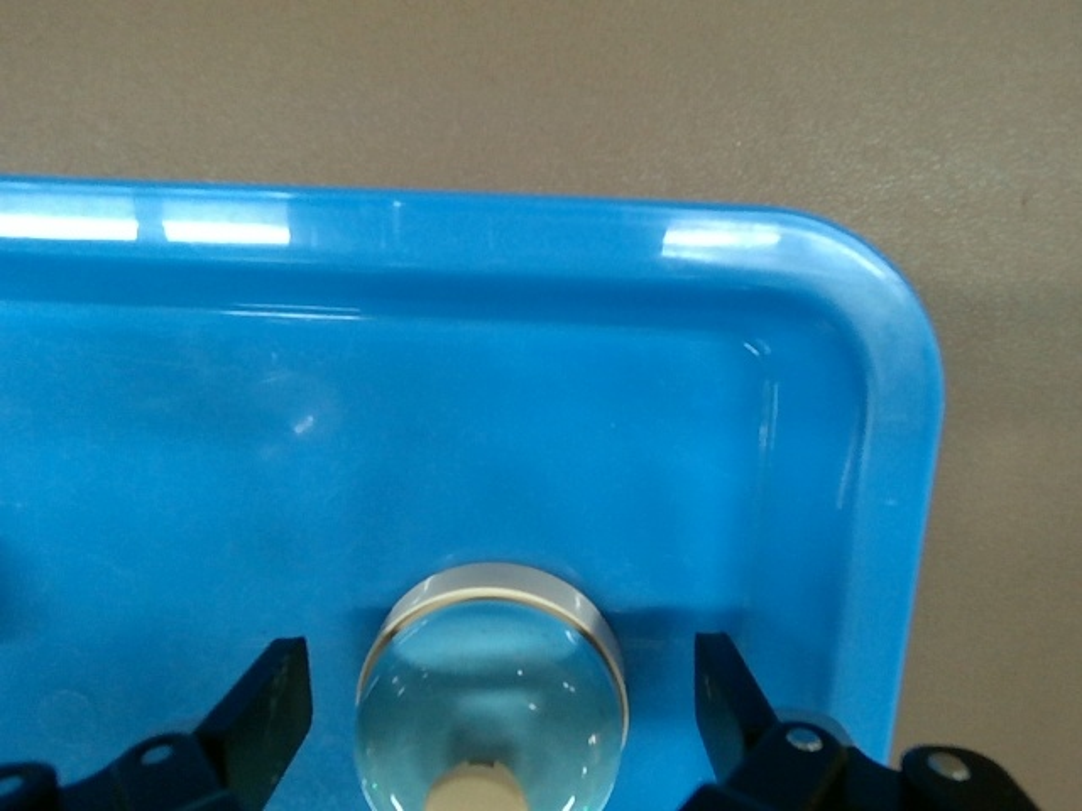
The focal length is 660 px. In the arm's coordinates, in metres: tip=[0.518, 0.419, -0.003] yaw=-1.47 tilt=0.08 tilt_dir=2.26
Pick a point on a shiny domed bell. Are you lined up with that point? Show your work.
Shiny domed bell: at (489, 676)
Going straight down, the gripper lands at: (501, 646)
Gap right in the image ≈ 0.001 m
Gap up in the image ≈ 0.010 m, ignoring height (the point only appears below the landing spot because of the viewpoint)
Image right, in the arm's axes = (cos(yaw), sin(yaw)) = (cos(-1.47), sin(-1.47)) = (0.101, -0.995)
Image up, in the arm's axes = (-sin(yaw), cos(yaw)) = (0.995, 0.101)
Move = gap right × image right + gap up × image up = 0.001 × (0.101, -0.995) + 0.010 × (0.995, 0.101) = (0.010, 0.000) m
Goal = tip + move = (0.518, 0.419) + (0.010, 0.000) = (0.528, 0.419) m
Length of the move = √(0.010² + 0.000²) = 0.010 m
Lined up (within 0.02 m)? 0.010 < 0.02, so yes
